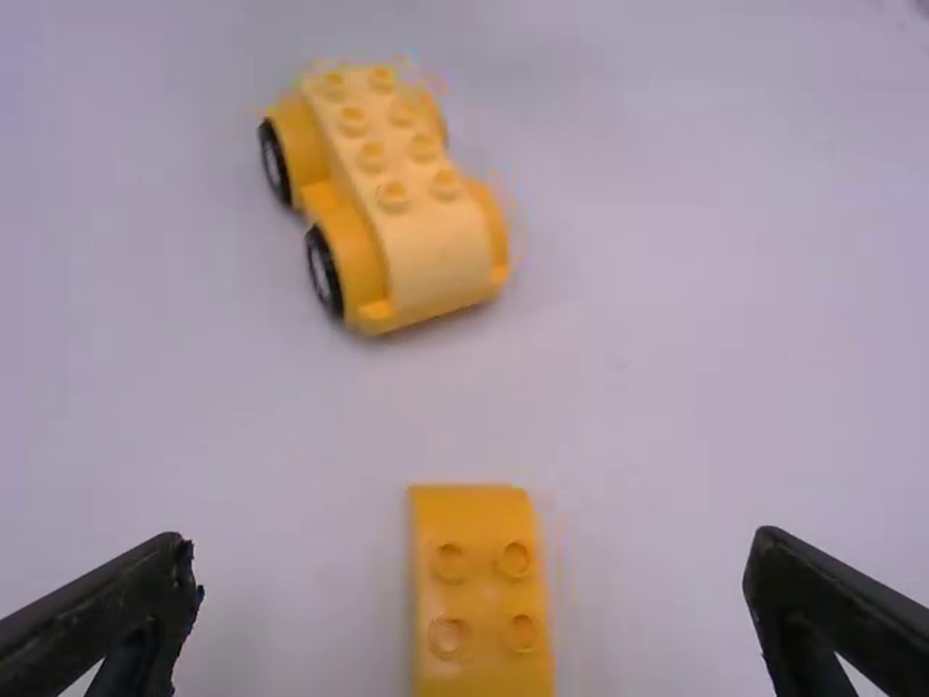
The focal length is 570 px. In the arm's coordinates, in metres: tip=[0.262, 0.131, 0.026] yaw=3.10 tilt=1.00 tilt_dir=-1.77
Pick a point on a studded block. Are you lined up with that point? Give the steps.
Studded block: at (482, 594)
Where the gripper would land if lowered vertically: (430, 597)
Gap right in the image: about 0.012 m
Gap up in the image: about 0.000 m
Image right, in the arm's axes = (cos(yaw), sin(yaw)) = (cos(3.10), sin(3.10)) = (-0.999, 0.042)
Image up, in the arm's axes = (-sin(yaw), cos(yaw)) = (-0.042, -0.999)
Move = gap right * image right + gap up * image up = 0.012 * (-0.999, 0.042) + 0.000 * (-0.042, -0.999) = (-0.012, 0.001) m
New position = tip + move = (0.262, 0.131) + (-0.012, 0.001) = (0.250, 0.132) m
Distance to move = sqrt((-0.012)^2 + 0.001^2) = 0.012 m
Lined up (within 0.02 m)? 0.012 < 0.02, so yes
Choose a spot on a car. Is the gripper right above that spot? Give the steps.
Car: at (385, 196)
Where the gripper would land if lowered vertically: (430, 597)
Gap right in the image: about -0.019 m
Gap up in the image: about 0.100 m
Image right, in the arm's axes = (cos(yaw), sin(yaw)) = (cos(3.10), sin(3.10)) = (-0.999, 0.042)
Image up, in the arm's axes = (-sin(yaw), cos(yaw)) = (-0.042, -0.999)
Move = gap right * image right + gap up * image up = -0.019 * (-0.999, 0.042) + 0.100 * (-0.042, -0.999) = (0.015, -0.101) m
New position = tip + move = (0.262, 0.131) + (0.015, -0.101) = (0.277, 0.030) m
Distance to move = sqrt(0.015^2 + (-0.101)^2) = 0.102 m
Lined up (within 0.02 m)? 0.102 >= 0.02, so no
